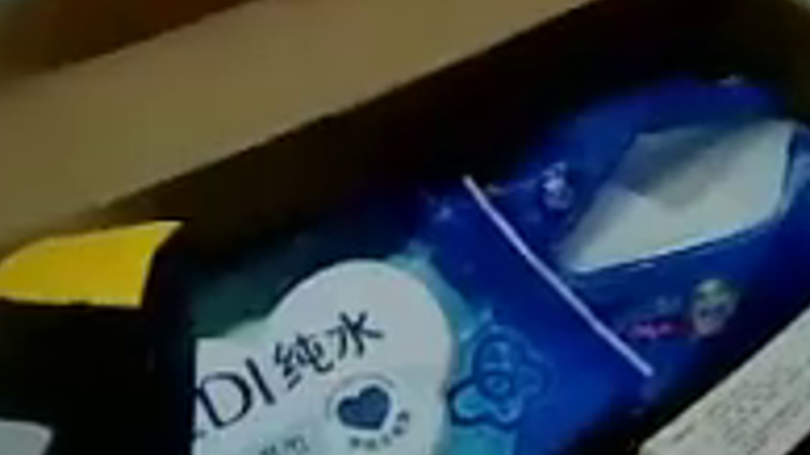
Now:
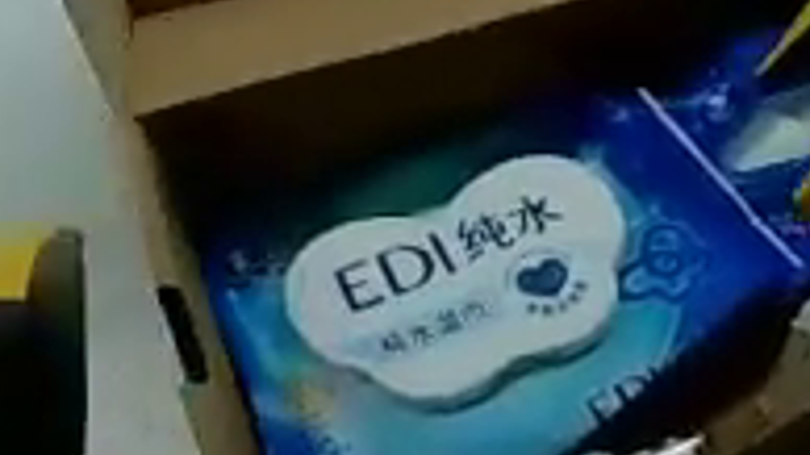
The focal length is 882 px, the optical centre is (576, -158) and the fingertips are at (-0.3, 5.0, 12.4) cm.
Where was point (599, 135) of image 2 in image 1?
[423, 234]
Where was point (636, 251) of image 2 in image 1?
[466, 369]
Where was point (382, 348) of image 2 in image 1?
out of view
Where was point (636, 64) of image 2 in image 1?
[461, 150]
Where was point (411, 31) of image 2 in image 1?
[218, 140]
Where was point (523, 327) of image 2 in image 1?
out of view
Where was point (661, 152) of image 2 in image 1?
[491, 252]
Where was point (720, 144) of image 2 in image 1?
[556, 239]
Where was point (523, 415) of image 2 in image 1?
out of view
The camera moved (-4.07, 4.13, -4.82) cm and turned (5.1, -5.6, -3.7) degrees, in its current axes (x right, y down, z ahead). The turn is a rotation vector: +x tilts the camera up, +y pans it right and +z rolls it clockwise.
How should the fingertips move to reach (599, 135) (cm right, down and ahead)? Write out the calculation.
Same point in image 1: (423, 234)
Lens distortion: too large to triangulate
Depth by eye ~ 29.4 cm
Right of the camera ~ 0.8 cm
Down from the camera ~ 10.2 cm
From the fingertips = (right, down, depth) - fingertips = (0.8, 10.2, 29.4) - (-0.3, 5.0, 12.4) = (1.1, 5.2, 17.0) cm
Would the fingertips close on that exact spot? no
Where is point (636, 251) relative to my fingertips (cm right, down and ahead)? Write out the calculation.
Same point in image 1: (466, 369)
Lens distortion: too large to triangulate
Depth by eye ~ 25.7 cm
Right of the camera ~ 1.9 cm
Down from the camera ~ 12.9 cm
From the fingertips = (right, down, depth) - fingertips = (1.9, 12.9, 25.7) - (-0.3, 5.0, 12.4) = (2.2, 7.9, 13.3) cm
Would the fingertips close on that exact spot? no
